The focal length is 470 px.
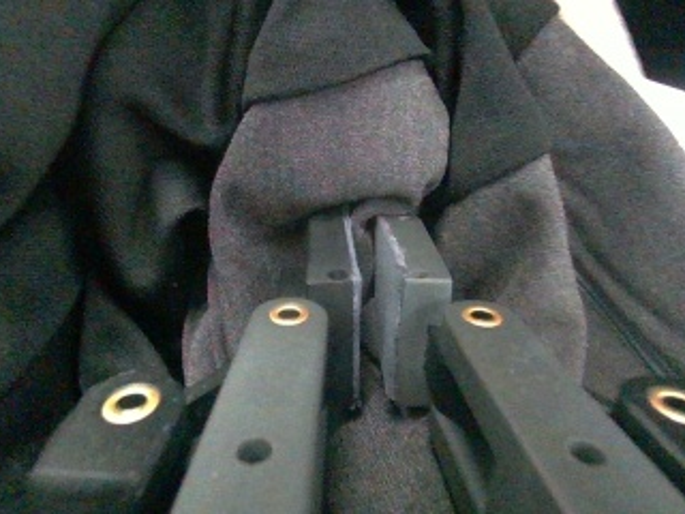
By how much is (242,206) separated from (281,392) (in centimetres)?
5.8

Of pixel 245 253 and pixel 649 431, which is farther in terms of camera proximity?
pixel 245 253

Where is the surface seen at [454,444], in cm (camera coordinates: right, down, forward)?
(1.8, 2.9, 7.3)

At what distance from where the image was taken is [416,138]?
0.115 meters

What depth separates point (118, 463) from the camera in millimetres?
50

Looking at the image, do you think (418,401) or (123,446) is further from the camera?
(418,401)

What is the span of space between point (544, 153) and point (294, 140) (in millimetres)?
64

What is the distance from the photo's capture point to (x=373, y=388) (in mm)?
96

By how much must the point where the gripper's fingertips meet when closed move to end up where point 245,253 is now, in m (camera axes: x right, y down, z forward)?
(-0.030, -0.003, 0.001)

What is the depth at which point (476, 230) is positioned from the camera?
0.118 m

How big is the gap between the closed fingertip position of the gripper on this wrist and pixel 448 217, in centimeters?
2.7

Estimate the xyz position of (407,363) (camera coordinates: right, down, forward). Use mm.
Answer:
(12, 20, 86)

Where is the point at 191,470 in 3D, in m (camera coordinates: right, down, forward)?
(-0.016, 0.023, 0.049)

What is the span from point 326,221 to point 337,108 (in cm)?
3.3

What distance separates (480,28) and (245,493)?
12.2cm

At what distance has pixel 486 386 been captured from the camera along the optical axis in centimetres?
6.2

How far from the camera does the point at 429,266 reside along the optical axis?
88 millimetres

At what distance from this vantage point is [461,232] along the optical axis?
0.120 m

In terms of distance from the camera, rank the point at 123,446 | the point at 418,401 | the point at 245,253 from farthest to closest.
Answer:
the point at 245,253 > the point at 418,401 > the point at 123,446

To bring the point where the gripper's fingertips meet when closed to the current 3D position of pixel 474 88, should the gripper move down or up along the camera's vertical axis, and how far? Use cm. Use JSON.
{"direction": "up", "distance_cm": 4.5}

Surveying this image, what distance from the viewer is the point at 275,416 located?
5.6cm

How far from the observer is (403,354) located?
8.6cm

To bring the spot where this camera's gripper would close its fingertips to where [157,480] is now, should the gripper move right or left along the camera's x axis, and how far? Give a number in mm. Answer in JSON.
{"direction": "left", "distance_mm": 27}

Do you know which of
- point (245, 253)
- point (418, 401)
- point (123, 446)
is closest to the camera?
point (123, 446)

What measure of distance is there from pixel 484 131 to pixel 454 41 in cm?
2.6

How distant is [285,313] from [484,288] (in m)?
0.059
